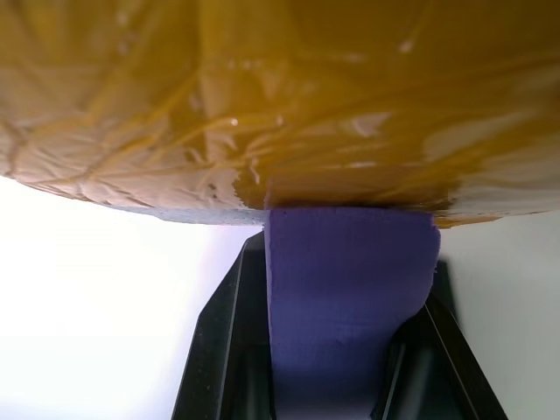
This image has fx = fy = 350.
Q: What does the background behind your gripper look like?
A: It is a plain, bright white to pale grey background with no clear detail.
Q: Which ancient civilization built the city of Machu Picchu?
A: Machu Picchu was built by the Inca civilization in the 15th century.
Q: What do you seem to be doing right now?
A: Handling a tape-wrapped object
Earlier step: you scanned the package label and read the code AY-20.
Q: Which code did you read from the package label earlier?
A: The code I read from the package label was AY-20.
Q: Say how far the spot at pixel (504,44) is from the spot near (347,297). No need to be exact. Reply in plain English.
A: approx 4 centimeters
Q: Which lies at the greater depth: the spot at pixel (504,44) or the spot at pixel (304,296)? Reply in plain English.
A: I'd go with the spot at pixel (304,296).
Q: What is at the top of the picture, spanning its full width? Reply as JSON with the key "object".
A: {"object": "something wrapped in shiny brown tape"}
